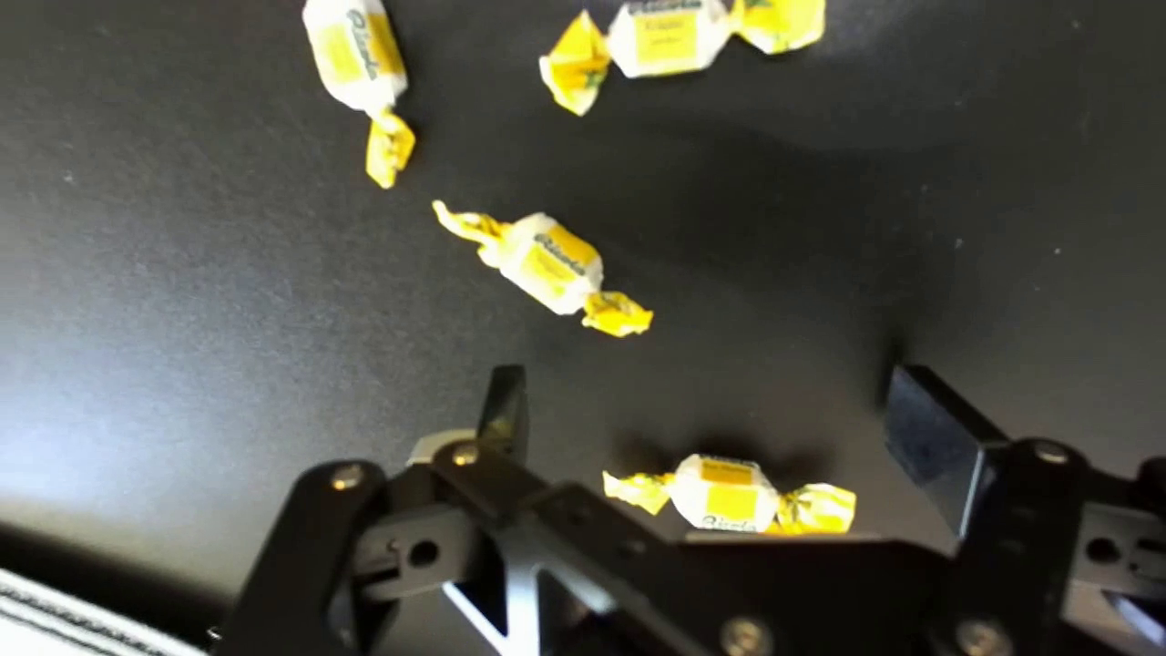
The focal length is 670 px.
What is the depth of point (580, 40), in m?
0.135
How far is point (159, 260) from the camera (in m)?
0.186
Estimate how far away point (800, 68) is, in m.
0.142
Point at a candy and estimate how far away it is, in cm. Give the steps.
Location: (726, 499)
Endpoints: (603, 476), (854, 514)
Size in the image = sqrt((854 - 603)^2 + (514 - 476)^2) = 254 px
Real size: about 6.4 cm
Distance = focal length * real size / size in the image = 670 * 6.4 / 254 = 16.9 cm
